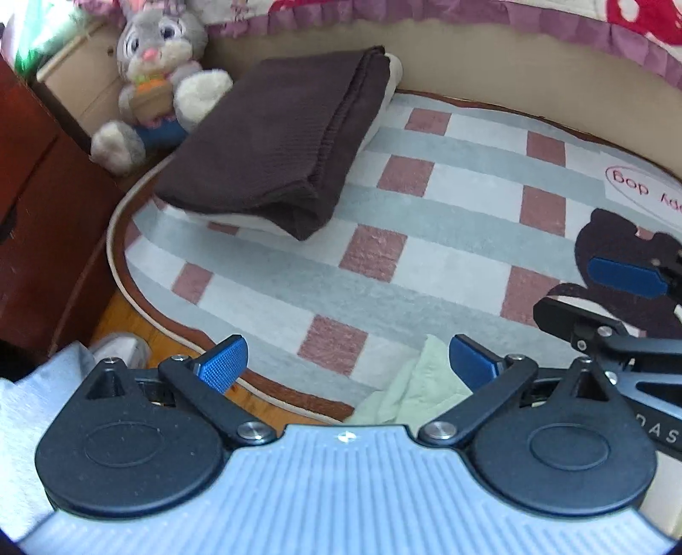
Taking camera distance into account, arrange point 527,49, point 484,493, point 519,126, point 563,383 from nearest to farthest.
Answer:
point 484,493 → point 563,383 → point 527,49 → point 519,126

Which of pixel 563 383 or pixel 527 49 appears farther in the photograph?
pixel 527 49

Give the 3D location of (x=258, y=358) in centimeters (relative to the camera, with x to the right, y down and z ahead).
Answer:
(-10.3, 10.5, 37.0)

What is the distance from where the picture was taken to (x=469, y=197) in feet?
1.34

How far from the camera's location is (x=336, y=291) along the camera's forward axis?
0.39 m

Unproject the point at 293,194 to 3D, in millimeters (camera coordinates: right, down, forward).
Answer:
(-57, -89, 353)

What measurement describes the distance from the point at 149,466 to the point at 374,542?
0.04 m

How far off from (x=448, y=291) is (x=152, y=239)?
49.7 centimetres

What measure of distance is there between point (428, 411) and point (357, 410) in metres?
0.07

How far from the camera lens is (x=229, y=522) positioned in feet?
0.13

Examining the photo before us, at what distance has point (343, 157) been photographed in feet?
1.27

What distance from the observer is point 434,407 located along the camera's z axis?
0.989ft

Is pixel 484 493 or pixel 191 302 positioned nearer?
pixel 484 493

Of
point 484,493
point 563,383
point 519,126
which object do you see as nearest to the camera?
point 484,493

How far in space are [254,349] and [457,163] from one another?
1.261ft

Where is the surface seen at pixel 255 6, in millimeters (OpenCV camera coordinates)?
(-156, -471, 403)

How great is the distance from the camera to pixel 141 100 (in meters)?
0.46

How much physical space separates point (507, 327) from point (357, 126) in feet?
1.05

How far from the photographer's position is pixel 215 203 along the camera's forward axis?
36.4 cm

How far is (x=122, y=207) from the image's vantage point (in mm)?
518

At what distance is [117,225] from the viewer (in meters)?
0.51

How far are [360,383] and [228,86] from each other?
0.55 m

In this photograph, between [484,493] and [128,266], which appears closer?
[484,493]
